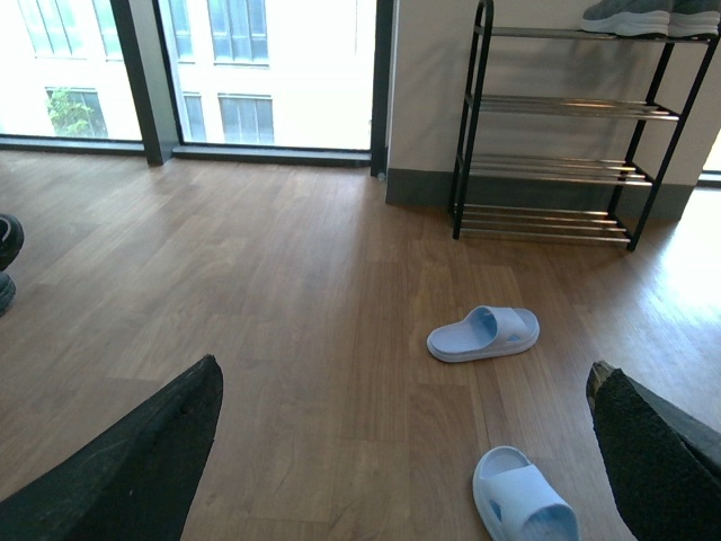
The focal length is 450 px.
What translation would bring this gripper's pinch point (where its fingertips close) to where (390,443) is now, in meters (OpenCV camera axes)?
(0.037, 0.230, 0.576)

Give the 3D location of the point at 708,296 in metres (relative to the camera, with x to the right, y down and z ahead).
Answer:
(0.783, 0.045, 1.002)

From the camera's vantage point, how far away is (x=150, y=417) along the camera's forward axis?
0.076 metres

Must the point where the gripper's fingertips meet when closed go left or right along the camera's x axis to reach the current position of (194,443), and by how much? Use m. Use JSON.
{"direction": "left", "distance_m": 0.041}

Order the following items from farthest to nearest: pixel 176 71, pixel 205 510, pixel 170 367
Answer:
1. pixel 176 71
2. pixel 170 367
3. pixel 205 510

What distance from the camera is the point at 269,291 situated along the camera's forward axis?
100.1 cm

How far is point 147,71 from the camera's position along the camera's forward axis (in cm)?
164.6

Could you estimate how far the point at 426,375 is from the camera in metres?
0.792

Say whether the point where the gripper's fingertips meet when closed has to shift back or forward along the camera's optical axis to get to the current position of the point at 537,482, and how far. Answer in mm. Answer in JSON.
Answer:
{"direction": "forward", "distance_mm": 448}

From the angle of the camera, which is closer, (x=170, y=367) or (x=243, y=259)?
(x=170, y=367)

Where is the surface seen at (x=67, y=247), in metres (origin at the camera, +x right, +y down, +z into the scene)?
(-0.764, -0.077, 1.163)

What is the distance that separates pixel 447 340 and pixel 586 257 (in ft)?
1.780

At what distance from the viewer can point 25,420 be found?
27.58 inches

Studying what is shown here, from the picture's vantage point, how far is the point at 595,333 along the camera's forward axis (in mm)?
892

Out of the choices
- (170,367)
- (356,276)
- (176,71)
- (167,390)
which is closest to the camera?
(167,390)

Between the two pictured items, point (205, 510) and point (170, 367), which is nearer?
point (205, 510)

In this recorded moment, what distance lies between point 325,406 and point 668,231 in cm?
112.8

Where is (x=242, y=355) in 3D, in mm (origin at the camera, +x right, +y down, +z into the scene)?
(-216, 145, 829)

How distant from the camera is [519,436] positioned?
68.8 centimetres

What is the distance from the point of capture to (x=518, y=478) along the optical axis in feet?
1.824

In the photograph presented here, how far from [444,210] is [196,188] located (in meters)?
0.823

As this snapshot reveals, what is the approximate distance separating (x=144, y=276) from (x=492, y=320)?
78.7 centimetres

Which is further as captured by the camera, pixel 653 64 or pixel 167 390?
pixel 653 64

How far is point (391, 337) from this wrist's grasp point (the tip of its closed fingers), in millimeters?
781

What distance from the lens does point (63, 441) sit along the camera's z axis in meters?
0.666

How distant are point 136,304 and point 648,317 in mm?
1083

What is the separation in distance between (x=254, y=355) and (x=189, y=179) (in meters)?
0.980
